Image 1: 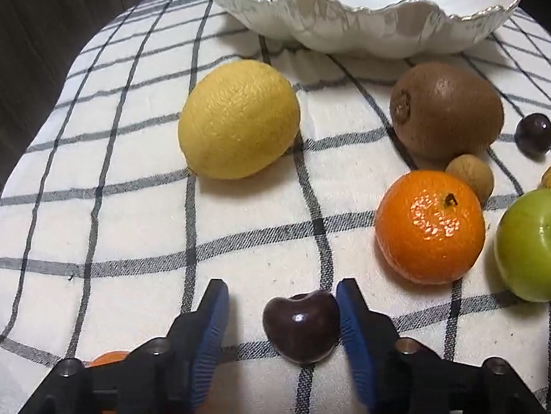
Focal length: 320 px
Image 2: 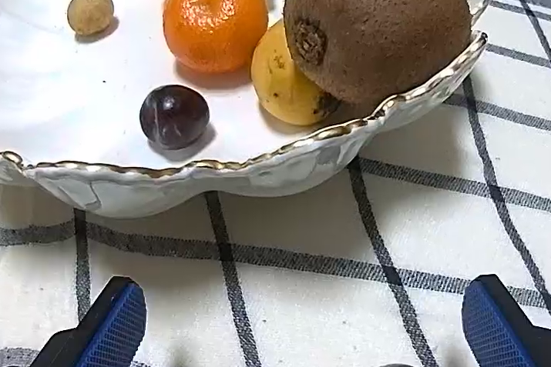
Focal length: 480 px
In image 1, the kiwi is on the right.
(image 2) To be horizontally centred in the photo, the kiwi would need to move left.
